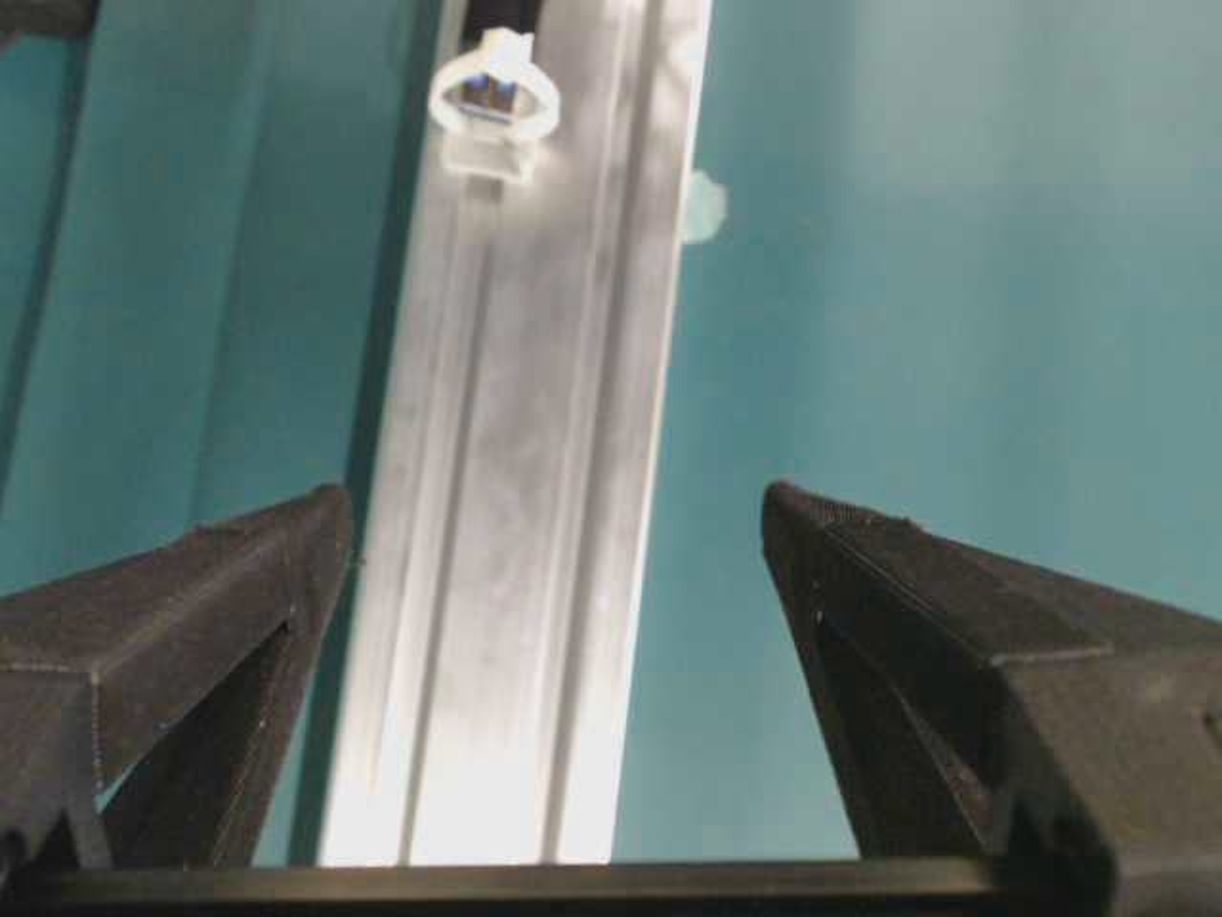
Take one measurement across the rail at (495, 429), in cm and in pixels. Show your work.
Real span ≈ 5.9 cm
Edges: (382, 416), (657, 449)
Span in pixels = √((657 − 382)² + (449 − 416)²) = 277 px
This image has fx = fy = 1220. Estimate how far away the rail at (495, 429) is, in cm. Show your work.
Depth = focal length × real span / span in pixels = 1220 × 5.9 / 277 = 26.0 cm
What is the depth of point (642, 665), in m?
0.284
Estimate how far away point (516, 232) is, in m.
0.267
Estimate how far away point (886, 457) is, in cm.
29.5
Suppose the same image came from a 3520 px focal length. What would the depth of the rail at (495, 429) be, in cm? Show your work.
Depth = focal length × real span / span in pixels = 3520 × 5.9 / 277 = 75.0 cm
